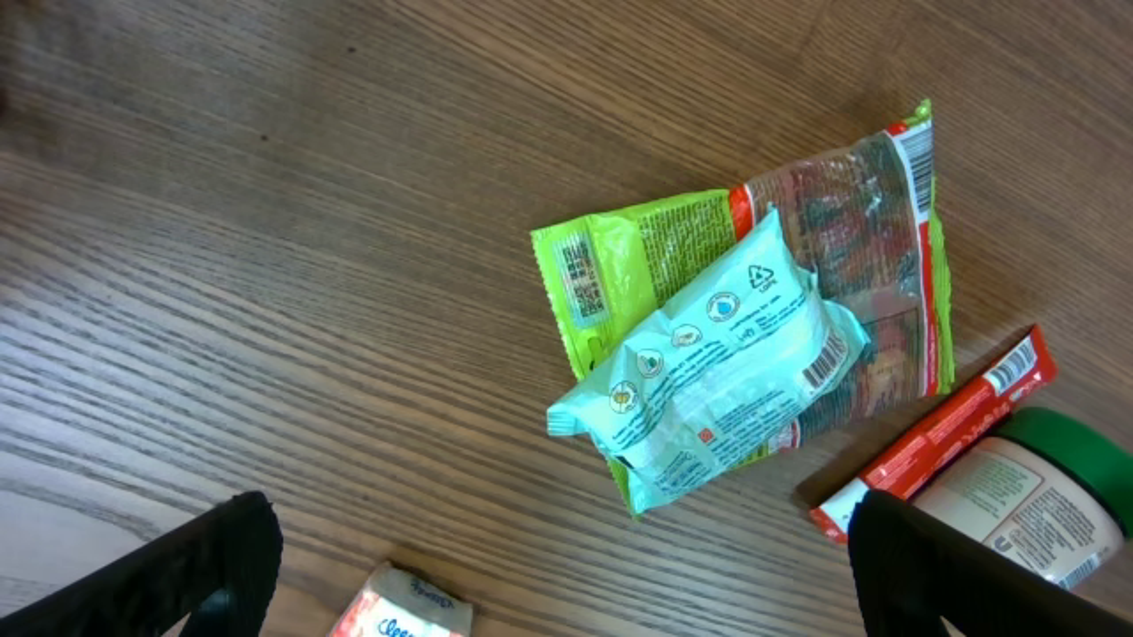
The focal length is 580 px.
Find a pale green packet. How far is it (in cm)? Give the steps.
Pixel: (733, 356)
Edges: (610, 461), (816, 288)
Apparent size = √((816 - 610)² + (461 - 288)²) = 269 px
Actual size ≈ 10.6 cm
Depth = focal length × actual size / apparent size = 580 × 10.6 / 269 = 22.9 cm
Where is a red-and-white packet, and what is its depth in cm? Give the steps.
Pixel: (949, 430)
Edges: (825, 532), (1046, 350)
Apparent size = √((1046 - 825)² + (532 - 350)²) = 286 px
Actual size ≈ 15.1 cm
Depth = focal length × actual size / apparent size = 580 × 15.1 / 286 = 30.6 cm
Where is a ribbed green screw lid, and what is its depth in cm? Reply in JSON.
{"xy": [1048, 432], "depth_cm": 27.6}
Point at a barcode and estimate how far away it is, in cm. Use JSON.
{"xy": [1020, 360], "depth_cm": 29.3}
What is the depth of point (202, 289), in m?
0.222
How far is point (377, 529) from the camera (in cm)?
26.3
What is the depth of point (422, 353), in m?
0.244
